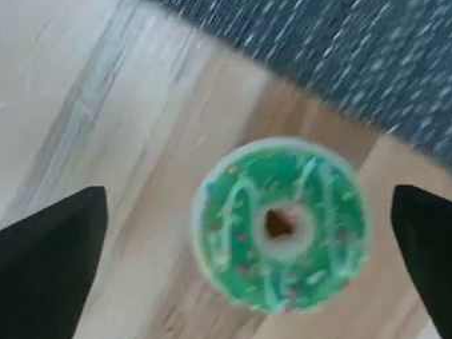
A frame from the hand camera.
(1) The tiny green donut at (x=278, y=272) — depth?
Solution: 0.114 metres
(2) check: width of the tiny green donut at (x=278, y=272) < 0.02 metres? (Y/N)
Solution: N
